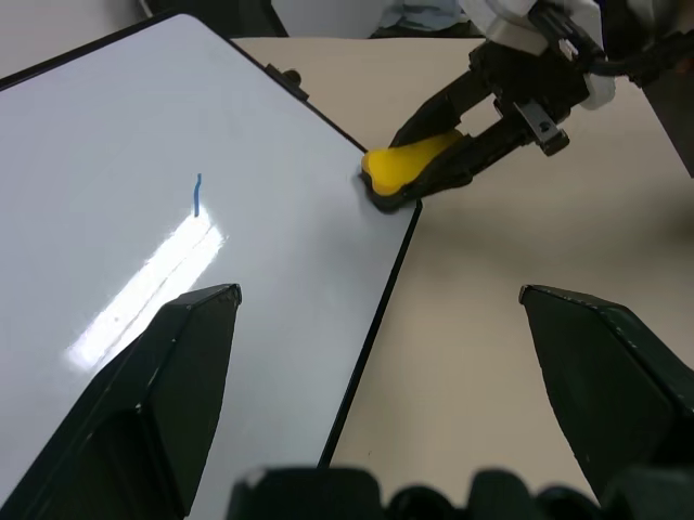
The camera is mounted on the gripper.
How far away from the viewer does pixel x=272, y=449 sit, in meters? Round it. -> 0.16
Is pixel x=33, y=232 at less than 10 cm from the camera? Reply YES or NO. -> NO
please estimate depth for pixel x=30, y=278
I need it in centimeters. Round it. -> 15
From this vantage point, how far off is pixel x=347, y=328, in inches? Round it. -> 8
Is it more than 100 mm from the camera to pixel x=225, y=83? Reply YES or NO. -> YES
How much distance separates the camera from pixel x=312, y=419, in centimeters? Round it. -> 18
